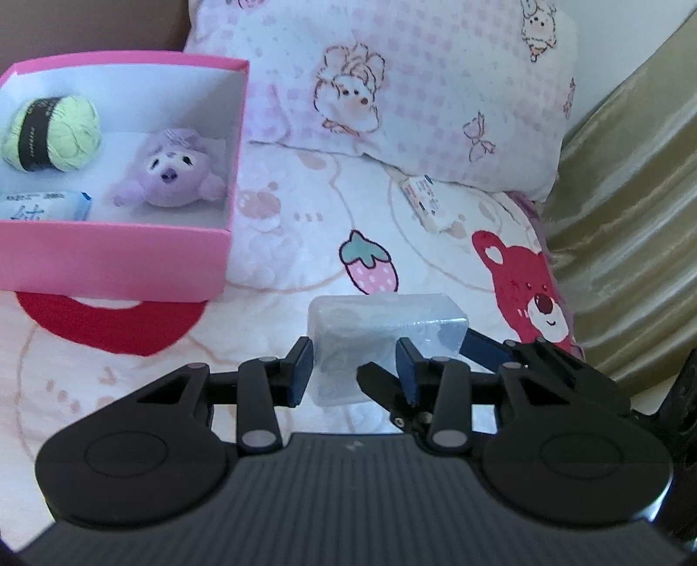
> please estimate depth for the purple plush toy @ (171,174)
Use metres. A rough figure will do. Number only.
0.25
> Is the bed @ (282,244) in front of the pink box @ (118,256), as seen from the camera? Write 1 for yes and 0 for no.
0
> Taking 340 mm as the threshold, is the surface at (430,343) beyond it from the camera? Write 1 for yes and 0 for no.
0
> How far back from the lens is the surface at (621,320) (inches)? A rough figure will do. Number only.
22
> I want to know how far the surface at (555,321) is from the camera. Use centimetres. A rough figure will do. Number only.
45
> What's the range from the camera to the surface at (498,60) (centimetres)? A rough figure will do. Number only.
37
